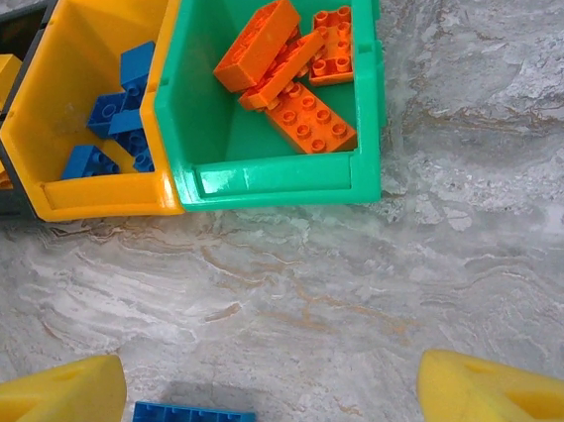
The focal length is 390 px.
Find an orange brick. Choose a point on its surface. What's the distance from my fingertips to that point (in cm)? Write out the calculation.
Where the fingertips would meet: at (271, 371), depth ≈ 9.3 cm
Orange brick: at (273, 24), depth ≈ 25.7 cm
Ahead = object depth - fingertip depth = 25.7 - 9.3 = 16.4 cm
Right of the fingertips ≈ 0.3 cm
Down from the fingertips ≈ -17.0 cm
Straight-line distance = sqrt(ahead^2 + right^2 + down^2) = sqrt(16.4^2 + 0.3^2 + (-17.0)^2) = 23.6 cm
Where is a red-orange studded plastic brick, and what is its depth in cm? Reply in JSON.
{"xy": [332, 66], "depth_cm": 26.6}
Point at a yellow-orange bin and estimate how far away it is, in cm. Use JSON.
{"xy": [97, 24], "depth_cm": 32.1}
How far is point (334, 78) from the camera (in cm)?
26.2
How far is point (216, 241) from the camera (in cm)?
26.4
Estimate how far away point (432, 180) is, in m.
0.23
